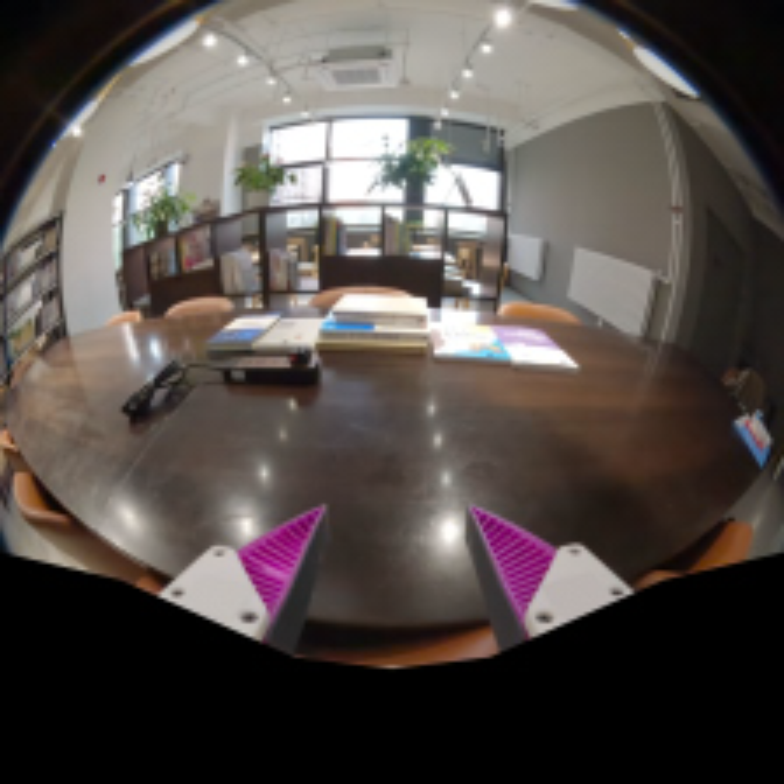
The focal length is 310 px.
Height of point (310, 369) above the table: 2.9 cm
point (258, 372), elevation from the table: 2.2 cm
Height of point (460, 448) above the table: 0.0 cm
